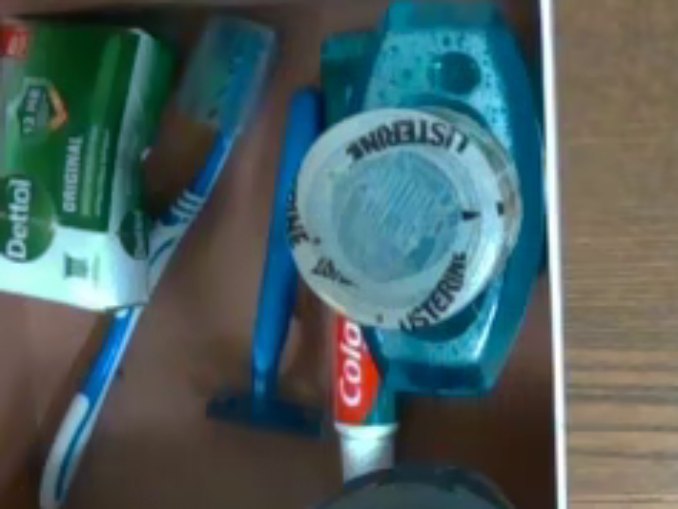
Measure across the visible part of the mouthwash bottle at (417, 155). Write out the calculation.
True span: about 7.5 cm
Edges: (417, 1), (417, 393)
Span in pixels = 393 - 1 = 392 px
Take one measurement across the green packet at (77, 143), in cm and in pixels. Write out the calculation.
True span: about 8.6 cm
Edges: (62, 302), (89, 23)
Span in pixels = sqrt((89 - 62)^2 + (302 - 23)^2) = 280 px
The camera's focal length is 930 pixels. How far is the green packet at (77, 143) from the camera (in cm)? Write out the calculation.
Depth = focal length * true span / span in pixels = 930 * 8.6 / 280 = 28.6 cm
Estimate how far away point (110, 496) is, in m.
0.334
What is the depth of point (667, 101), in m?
0.291
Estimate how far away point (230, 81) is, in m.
0.293
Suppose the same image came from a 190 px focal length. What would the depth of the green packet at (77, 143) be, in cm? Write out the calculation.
Depth = focal length * true span / span in pixels = 190 * 8.6 / 280 = 5.8 cm
